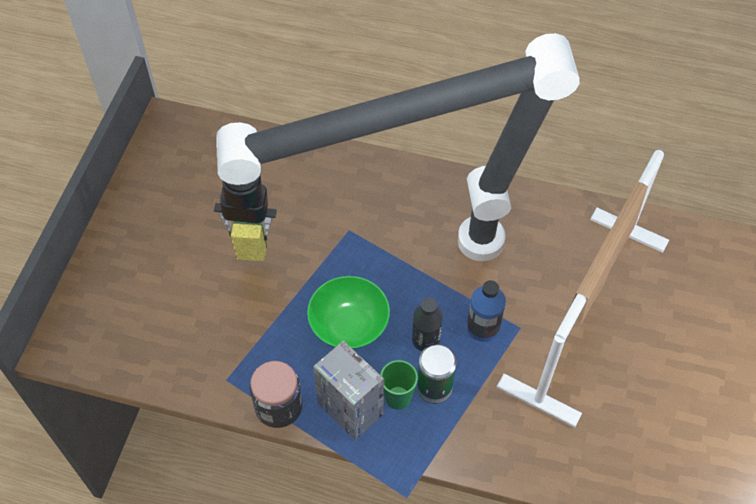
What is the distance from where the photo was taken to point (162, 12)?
3.42 metres

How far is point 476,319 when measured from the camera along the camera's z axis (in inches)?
74.14

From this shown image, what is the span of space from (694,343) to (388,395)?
2.005ft

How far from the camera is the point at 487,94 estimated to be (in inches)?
64.14

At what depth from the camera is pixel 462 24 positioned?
11.136ft

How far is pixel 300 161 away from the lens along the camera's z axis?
2.17 meters

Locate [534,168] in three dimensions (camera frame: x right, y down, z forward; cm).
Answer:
(47.6, -25.6, 307.8)

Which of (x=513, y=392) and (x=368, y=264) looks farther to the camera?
(x=368, y=264)

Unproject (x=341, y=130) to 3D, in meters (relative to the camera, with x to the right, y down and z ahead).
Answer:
(-0.060, -0.201, 1.669)

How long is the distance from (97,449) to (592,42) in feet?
6.68

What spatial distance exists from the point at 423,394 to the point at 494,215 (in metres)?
0.36

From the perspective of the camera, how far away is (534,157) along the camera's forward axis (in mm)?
3098

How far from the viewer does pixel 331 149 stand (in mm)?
2191

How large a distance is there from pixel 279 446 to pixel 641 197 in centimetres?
123.9

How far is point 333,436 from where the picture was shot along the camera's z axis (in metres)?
1.84

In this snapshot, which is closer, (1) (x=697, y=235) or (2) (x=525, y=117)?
(2) (x=525, y=117)

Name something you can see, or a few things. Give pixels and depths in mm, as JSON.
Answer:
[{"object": "cup", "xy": [398, 382], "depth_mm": 1878}, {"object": "bottle", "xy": [427, 324], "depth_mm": 1848}]

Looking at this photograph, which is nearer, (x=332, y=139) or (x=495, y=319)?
(x=332, y=139)
